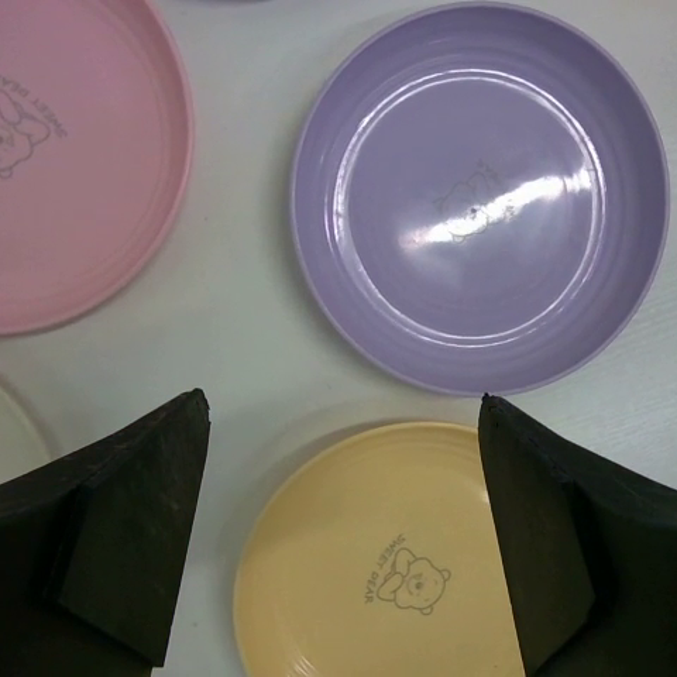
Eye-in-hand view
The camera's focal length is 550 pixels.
Q1. If you covered the left half of this photo with your hand, would most of the purple plate at pixel [481, 177] still be visible?
A1. yes

Q2. Suppose the image is cut in two down the middle and only the left piece is saved. Is the part of the pink plate at pixel [54, 130] in the saved piece?
A2. yes

